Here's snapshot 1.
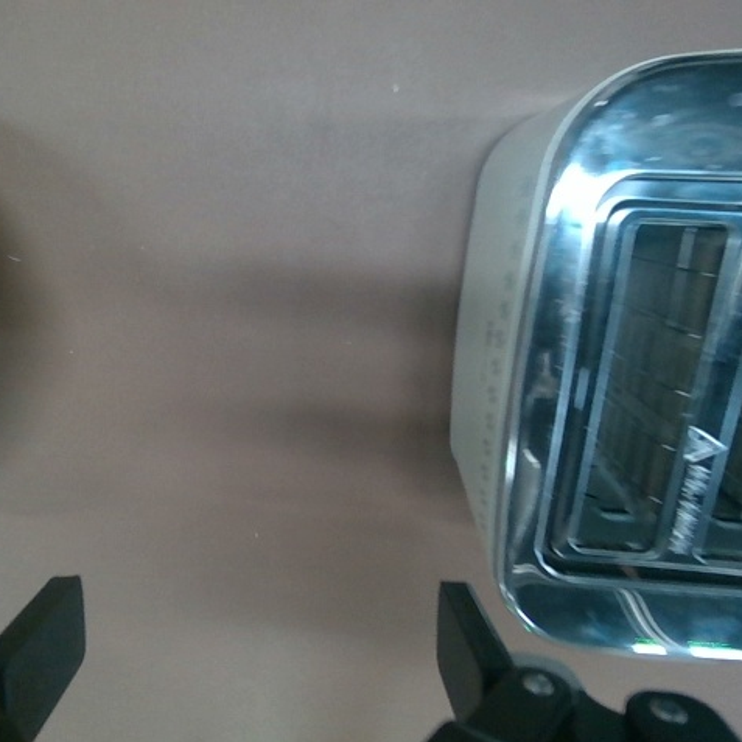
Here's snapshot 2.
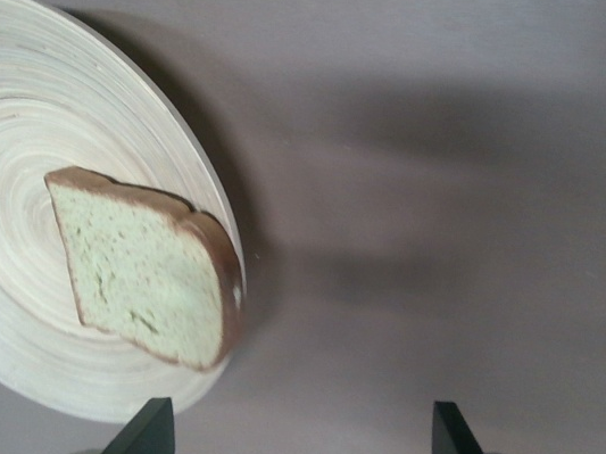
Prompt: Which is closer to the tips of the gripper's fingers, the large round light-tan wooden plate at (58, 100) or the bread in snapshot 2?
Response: bread

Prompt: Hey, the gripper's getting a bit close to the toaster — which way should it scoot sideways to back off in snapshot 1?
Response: left

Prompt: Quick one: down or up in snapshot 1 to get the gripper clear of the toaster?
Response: down

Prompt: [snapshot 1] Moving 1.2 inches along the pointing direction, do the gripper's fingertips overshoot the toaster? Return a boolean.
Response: false

